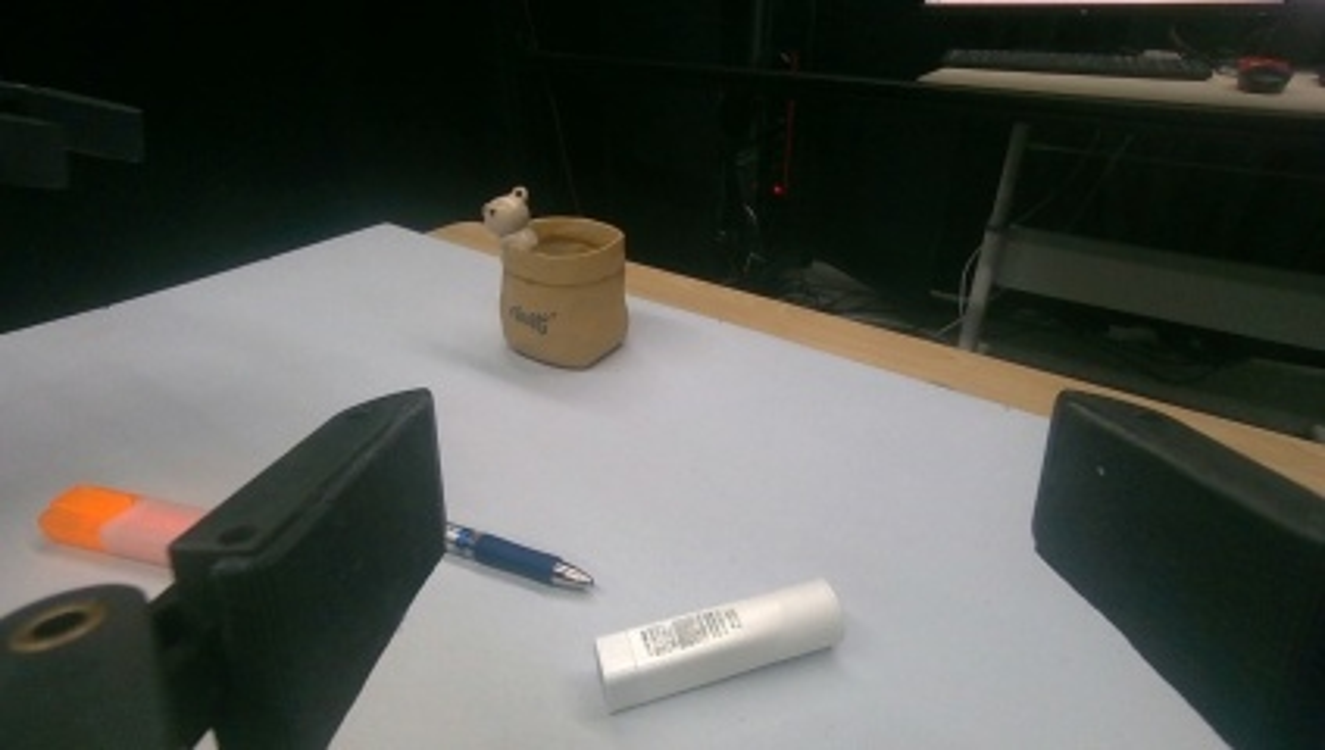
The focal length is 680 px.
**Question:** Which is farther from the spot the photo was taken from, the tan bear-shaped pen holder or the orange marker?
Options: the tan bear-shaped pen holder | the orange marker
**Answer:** the tan bear-shaped pen holder

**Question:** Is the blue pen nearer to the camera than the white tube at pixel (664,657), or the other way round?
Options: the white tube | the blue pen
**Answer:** the white tube

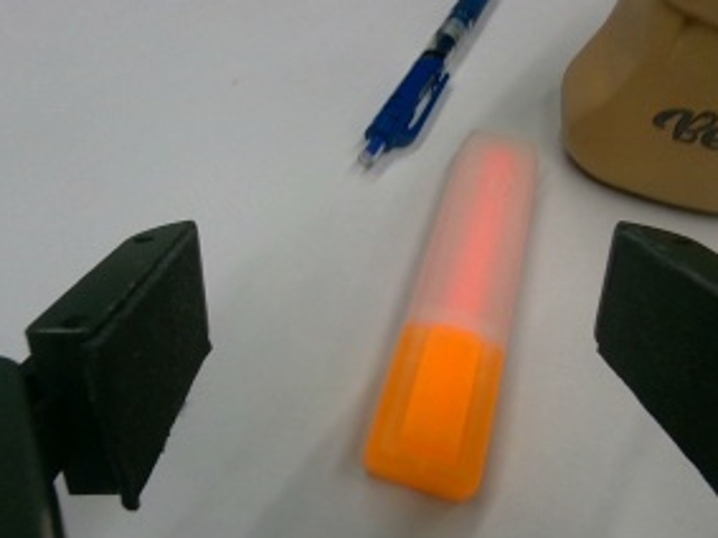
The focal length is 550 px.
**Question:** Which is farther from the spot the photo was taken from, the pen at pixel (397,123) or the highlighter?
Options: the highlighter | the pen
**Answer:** the pen

